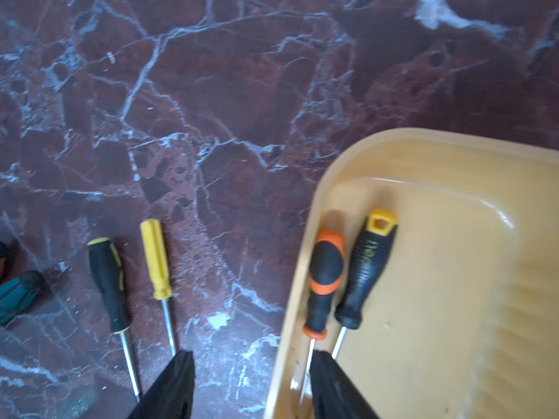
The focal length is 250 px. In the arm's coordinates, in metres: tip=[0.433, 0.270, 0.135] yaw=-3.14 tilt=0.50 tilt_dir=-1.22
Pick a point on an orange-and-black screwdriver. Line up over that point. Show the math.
Orange-and-black screwdriver: at (328, 249)
Spot straight below the gripper: (279, 282)
Error right in the image ≈ 0.039 m
Error up in the image ≈ 0.031 m
Image right, in the arm's axes = (cos(yaw), sin(yaw)) = (cos(-3.14), sin(-3.14)) = (-1.000, -0.002)
Image up, in the arm's axes = (-sin(yaw), cos(yaw)) = (0.002, -1.000)
Move = error right · image right + error up · image up = 0.039 · (-1.000, -0.002) + 0.031 · (0.002, -1.000) = (-0.039, -0.031) m
Goal = tip + move = (0.433, 0.270) + (-0.039, -0.031) = (0.394, 0.239) m
Distance to move = √((-0.039)² + (-0.031)²) = 0.050 m
Lined up to begin with (within 0.02 m)? 0.050 ≥ 0.02, so no
